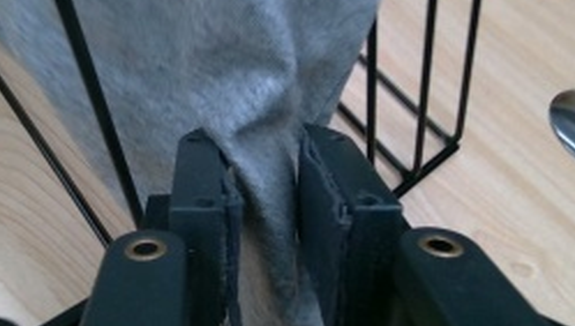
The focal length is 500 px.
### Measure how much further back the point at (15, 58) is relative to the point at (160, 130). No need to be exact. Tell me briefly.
Around 8cm deeper.

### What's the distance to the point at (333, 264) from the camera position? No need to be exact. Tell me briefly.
8cm from the camera.

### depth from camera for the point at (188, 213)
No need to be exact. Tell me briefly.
7cm.

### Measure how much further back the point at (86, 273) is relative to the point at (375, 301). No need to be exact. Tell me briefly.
About 10cm.

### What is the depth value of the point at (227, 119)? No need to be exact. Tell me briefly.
Maybe 9cm.

